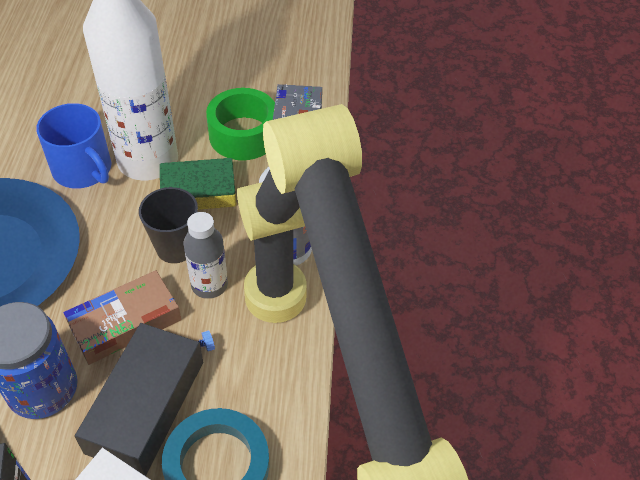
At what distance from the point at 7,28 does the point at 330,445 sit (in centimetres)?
99.4

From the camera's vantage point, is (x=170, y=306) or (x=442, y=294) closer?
(x=170, y=306)

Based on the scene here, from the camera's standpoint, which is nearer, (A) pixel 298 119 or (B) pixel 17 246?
(A) pixel 298 119

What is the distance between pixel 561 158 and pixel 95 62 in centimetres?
150.2

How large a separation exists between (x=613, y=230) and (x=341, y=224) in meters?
1.580

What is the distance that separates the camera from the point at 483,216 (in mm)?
2021

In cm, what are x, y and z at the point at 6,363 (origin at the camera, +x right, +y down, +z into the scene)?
(-31.5, 12.4, 80.1)

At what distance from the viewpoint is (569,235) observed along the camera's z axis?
1.990 metres

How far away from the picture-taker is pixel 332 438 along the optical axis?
1.644 meters

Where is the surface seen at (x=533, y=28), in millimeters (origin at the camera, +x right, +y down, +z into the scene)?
(670, -664, 2497)

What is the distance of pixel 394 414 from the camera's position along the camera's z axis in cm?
55.9

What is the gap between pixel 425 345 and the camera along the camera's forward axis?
1785 mm

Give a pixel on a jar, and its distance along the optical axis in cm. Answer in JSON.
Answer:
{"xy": [33, 362], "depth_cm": 81.8}

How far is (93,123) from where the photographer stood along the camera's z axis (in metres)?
1.115

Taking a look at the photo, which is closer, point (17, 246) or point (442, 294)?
point (17, 246)

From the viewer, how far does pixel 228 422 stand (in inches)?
34.54

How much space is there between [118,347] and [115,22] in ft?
1.255

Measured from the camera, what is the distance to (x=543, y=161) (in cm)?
214.5
